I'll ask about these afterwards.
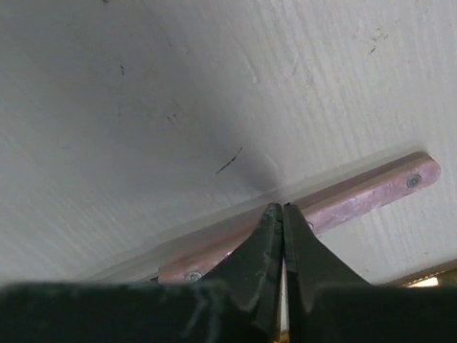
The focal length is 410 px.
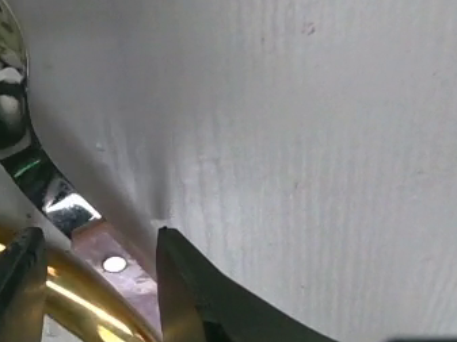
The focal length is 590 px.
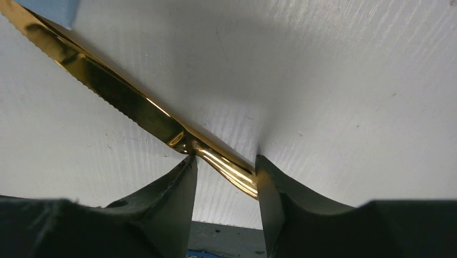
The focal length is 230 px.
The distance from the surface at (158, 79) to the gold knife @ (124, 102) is 0.026 metres.
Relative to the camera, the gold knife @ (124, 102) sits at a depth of 0.126 metres.
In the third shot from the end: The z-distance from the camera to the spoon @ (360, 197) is 0.156 metres.
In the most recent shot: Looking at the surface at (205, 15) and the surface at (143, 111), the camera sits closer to the surface at (205, 15).
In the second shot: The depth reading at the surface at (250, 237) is 0.163 metres.
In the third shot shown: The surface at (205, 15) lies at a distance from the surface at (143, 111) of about 0.061 metres.
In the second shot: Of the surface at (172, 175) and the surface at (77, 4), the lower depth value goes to the surface at (77, 4).
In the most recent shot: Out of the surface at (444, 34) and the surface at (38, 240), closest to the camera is the surface at (38, 240).
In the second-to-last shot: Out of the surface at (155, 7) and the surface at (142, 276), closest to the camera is the surface at (155, 7).
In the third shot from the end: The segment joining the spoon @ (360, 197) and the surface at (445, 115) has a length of 0.045 metres.
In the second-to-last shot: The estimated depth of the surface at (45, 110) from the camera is 0.126 metres.
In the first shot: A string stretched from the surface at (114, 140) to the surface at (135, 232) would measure 0.039 metres.
